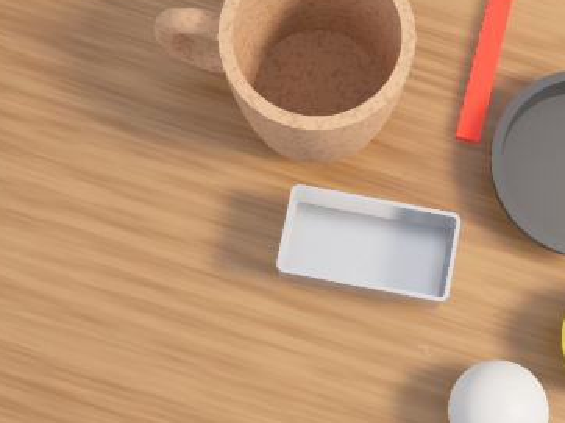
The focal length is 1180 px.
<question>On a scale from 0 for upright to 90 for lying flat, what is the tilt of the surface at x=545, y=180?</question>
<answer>90 degrees.</answer>
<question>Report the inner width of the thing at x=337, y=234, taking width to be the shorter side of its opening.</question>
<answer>0.03m.</answer>
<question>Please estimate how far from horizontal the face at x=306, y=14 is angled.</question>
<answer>85 degrees.</answer>
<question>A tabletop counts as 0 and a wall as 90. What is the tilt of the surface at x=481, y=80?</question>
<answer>0 degrees.</answer>
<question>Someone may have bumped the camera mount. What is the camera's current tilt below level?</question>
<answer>80 degrees.</answer>
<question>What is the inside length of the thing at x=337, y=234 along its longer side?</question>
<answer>0.06m.</answer>
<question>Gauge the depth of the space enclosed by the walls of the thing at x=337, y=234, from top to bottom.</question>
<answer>0.03m.</answer>
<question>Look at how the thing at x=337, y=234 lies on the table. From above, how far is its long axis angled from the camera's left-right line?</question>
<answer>11 degrees.</answer>
